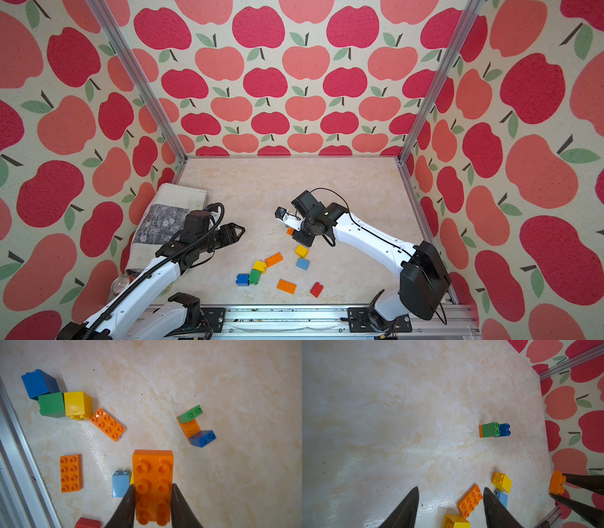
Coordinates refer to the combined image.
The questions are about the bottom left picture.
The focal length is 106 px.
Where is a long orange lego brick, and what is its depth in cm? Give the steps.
Position in the image: (152, 470)
Endpoints: (134, 486), (171, 488)
Span in the image = √((171 − 134)² + (488 − 486)²) = 37 px
True span ≈ 2.9 cm
Depth = focal length × true span ÷ span in the image = 106 × 2.9 ÷ 37 = 8.3 cm
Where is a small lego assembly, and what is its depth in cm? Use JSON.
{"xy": [191, 426], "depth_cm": 22.2}
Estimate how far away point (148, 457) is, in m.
0.08
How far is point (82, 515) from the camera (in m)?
0.21
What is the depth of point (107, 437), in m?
0.22
